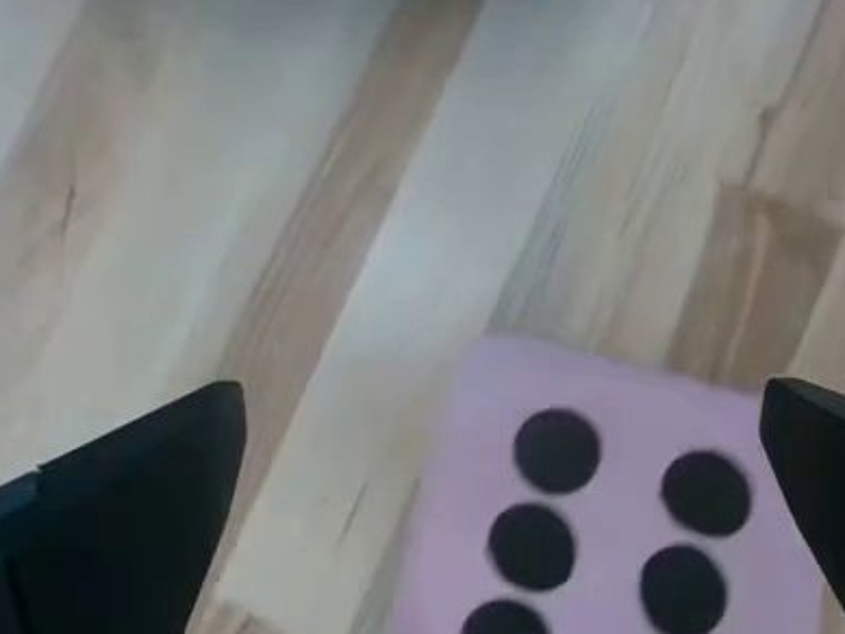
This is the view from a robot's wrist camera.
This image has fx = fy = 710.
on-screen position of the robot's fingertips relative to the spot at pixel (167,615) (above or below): above
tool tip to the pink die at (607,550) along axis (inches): 2.9
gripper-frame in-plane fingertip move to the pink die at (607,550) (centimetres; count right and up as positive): +3.6, -9.0
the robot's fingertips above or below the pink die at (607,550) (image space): above
